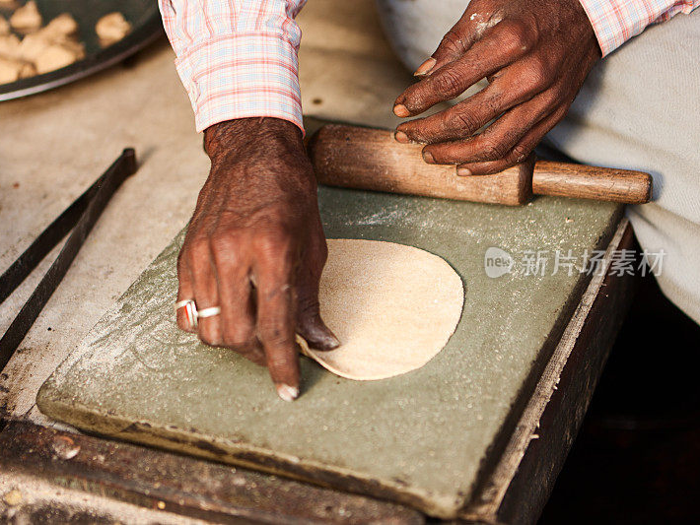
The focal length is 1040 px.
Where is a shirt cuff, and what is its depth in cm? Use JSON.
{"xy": [242, 79], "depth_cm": 72.9}
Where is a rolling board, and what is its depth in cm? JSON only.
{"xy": [333, 412], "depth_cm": 63.5}
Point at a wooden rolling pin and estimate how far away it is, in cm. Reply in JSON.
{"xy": [441, 180], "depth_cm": 77.7}
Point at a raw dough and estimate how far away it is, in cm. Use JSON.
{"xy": [385, 308], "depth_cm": 69.9}
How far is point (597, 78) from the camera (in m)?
0.802
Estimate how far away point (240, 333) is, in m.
0.623
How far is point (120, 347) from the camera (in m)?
0.695
